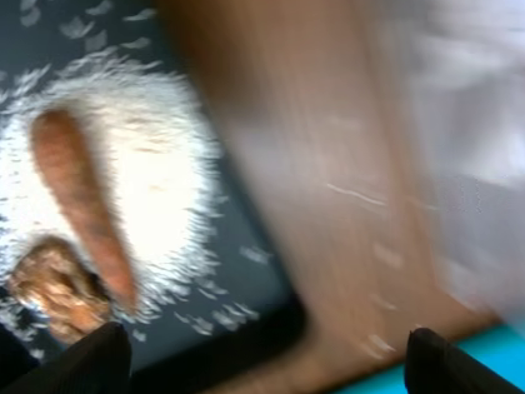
distance from fingertips to the thin brown sausage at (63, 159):
16.3 centimetres
